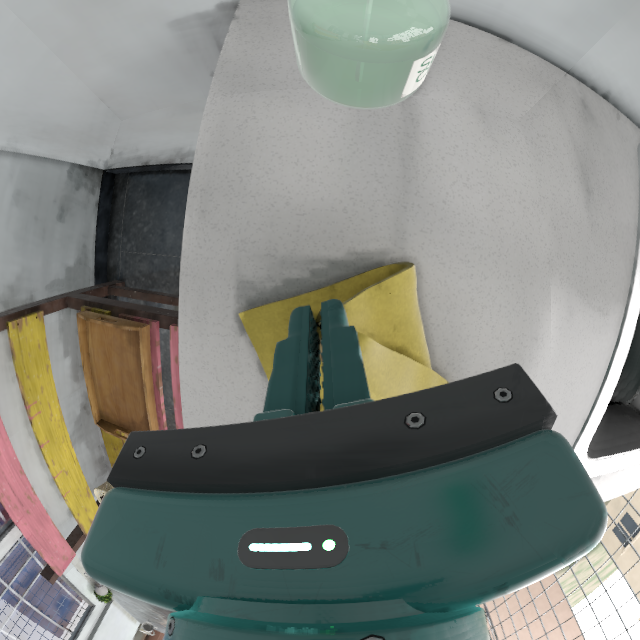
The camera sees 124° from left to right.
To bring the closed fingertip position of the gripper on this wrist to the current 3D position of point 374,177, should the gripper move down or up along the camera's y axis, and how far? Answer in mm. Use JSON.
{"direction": "up", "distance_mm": 111}

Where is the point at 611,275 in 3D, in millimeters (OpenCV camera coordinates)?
(324, -49, 210)

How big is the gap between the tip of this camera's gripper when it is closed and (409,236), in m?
0.12

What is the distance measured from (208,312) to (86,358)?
0.96m

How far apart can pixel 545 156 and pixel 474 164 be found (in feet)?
0.28

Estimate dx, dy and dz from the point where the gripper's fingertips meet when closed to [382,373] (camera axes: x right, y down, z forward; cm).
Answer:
(4.0, 3.5, 3.1)

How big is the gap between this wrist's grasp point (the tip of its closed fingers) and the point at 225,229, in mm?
130

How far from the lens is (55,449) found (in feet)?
2.40

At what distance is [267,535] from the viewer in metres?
0.04

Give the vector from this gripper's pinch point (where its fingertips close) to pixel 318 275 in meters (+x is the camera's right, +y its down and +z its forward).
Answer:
(-0.001, -0.035, 0.079)

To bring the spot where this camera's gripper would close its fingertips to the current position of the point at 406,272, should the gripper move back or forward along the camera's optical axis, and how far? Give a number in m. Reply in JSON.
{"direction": "forward", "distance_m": 0.044}

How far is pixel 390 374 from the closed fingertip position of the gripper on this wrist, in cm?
7.1

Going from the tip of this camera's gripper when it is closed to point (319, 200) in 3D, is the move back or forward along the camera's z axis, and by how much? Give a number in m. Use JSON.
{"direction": "forward", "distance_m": 0.064}

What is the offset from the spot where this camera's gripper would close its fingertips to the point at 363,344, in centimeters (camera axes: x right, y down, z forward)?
(2.4, 1.4, 1.0)

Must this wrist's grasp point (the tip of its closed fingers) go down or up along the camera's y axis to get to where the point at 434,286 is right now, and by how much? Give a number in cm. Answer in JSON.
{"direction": "up", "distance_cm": 2.7}

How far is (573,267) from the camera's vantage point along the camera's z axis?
213 millimetres

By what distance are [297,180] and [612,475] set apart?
670 millimetres

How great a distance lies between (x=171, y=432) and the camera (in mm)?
70

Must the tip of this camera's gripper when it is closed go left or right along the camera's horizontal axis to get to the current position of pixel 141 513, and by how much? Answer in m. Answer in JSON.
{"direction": "left", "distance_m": 0.039}

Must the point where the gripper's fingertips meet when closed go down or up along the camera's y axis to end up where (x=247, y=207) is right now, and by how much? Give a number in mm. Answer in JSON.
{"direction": "up", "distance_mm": 90}
